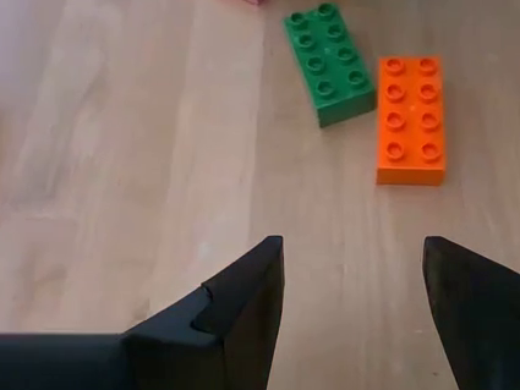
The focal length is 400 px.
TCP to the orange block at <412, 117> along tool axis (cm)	9.5
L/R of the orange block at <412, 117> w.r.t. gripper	right
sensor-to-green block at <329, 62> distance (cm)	20.6
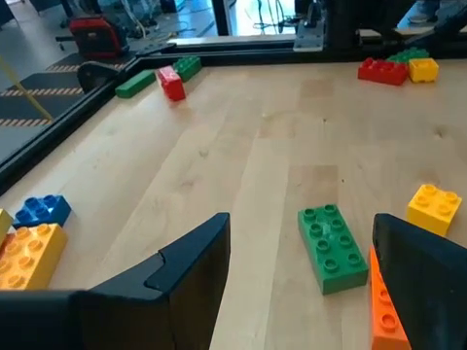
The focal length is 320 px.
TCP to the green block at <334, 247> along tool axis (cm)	9.5
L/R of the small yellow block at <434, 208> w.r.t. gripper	right
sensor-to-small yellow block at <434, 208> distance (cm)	24.0
